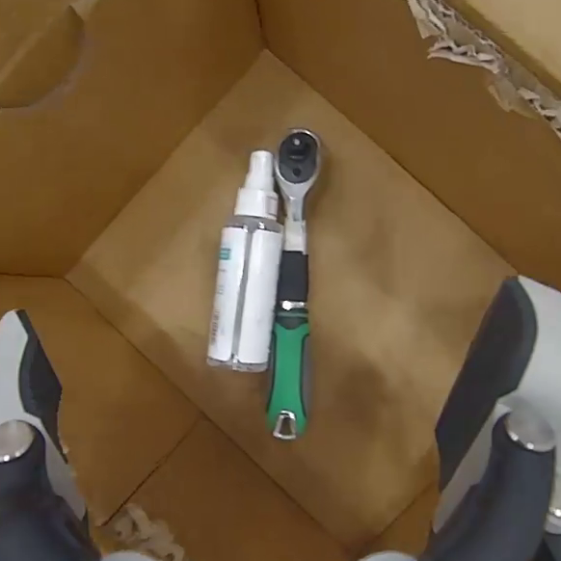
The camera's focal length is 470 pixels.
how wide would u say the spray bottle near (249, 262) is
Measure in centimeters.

3.8

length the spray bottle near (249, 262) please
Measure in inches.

5.4

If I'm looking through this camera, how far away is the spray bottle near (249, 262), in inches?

11.2

